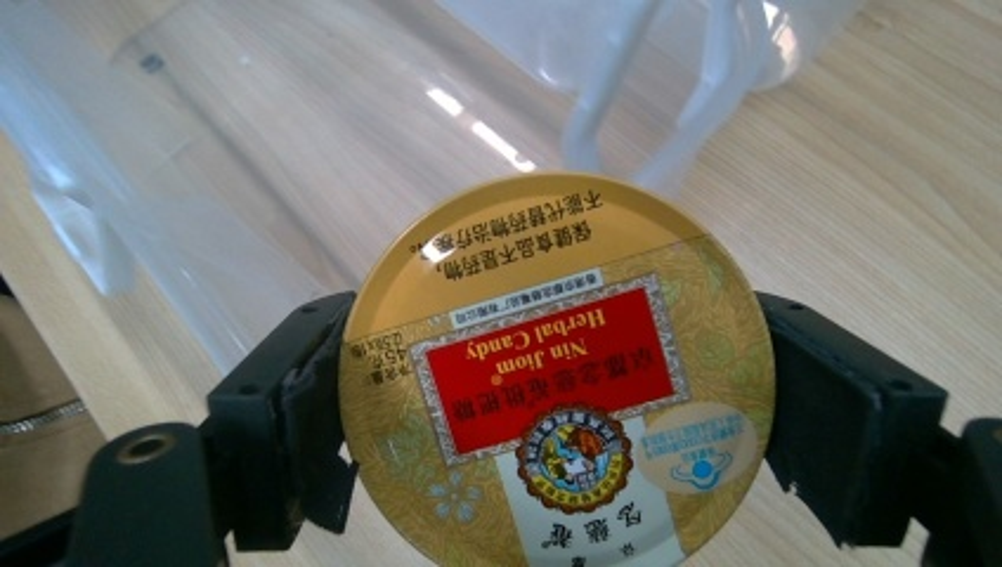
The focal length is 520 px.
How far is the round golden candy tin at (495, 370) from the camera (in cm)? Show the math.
Physical span ≈ 6.5 cm
Edges: (341, 370), (771, 370)
Span in pixels = 771 − 341 = 430 px
Distance = focal length × physical span ÷ span in pixels = 520 × 6.5 ÷ 430 = 7.9 cm
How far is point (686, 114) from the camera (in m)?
0.261
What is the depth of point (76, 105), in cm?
29.9
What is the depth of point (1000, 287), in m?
0.220
